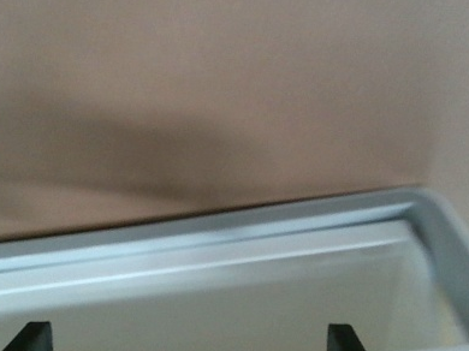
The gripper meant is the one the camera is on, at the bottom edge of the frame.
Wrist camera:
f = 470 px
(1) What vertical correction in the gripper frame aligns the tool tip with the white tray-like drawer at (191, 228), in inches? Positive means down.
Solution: -1.2
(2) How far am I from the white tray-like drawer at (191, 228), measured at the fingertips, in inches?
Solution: 2.6
